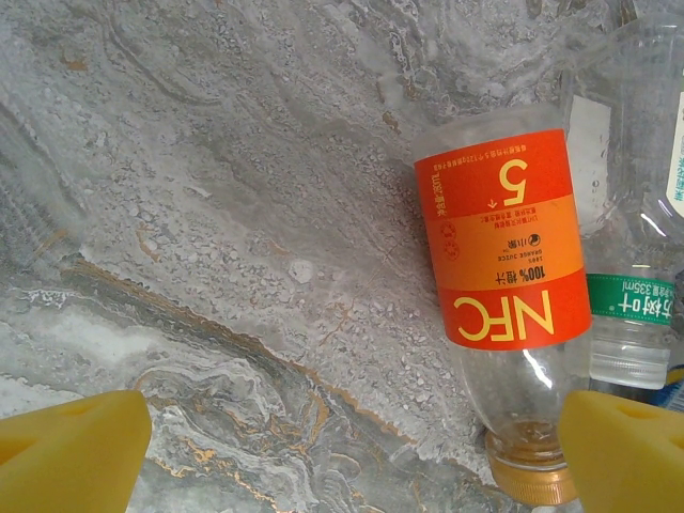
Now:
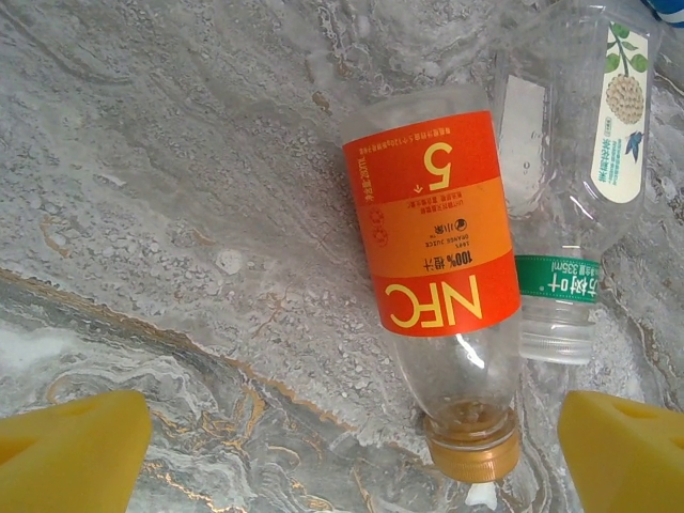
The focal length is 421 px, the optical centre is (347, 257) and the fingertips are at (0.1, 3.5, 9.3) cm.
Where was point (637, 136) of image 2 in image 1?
out of view
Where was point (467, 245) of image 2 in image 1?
[540, 260]
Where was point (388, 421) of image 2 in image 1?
[448, 436]
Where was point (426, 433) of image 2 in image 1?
[488, 451]
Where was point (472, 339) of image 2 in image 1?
[543, 355]
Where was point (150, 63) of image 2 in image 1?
[237, 86]
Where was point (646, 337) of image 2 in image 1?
out of view
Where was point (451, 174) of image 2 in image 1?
[526, 190]
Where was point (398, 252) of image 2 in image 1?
[469, 266]
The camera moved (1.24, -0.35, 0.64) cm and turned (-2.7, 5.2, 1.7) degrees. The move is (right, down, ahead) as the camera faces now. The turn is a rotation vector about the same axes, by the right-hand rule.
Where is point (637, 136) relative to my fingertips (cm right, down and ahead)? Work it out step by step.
Same point in image 1: out of view, so can't triangulate
Estimated depth: about 18.2 cm
Right of the camera: about 12.7 cm
Down from the camera: about -5.3 cm
Offset = (right, down, depth) - fingertips = (12.7, -5.3, 18.2) - (0.1, 3.5, 9.3) = (12.6, -8.8, 8.9) cm
Would the fingertips close on that exact spot? no
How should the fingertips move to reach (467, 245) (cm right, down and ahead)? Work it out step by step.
Same point in image 1: (540, 260)
Lens distortion: small
Without the rotation = (540, 260) rotated by (2.7, -5.2, -1.7) degrees = (495, 235)
Parallax in x = 495 - 467 = 28 px
Pixels from centre = 495 - 347 = 148 px
Depth = (focal length * move right - pixels from centre * move ahead) / parallax = (421 * 1.24 - 148 * 0.64) / 28 = (522.04 - 94.72) / 28 = 427.32 / 28 = 15.3 cm
Right of the camera = (x - centre x) * depth / focal length = (467 - 347) * 15.3 / 421 = 4.4 cm
Down from the camera = (y - centre y) * depth / focal length = (245 - 257) * 15.3 / 421 = -0.4 cm
Offset = (right, down, depth) - fingertips = (4.4, -0.4, 15.3) - (0.1, 3.5, 9.3) = (4.3, -3.9, 6.0) cm
Would the fingertips close on that exact spot? no
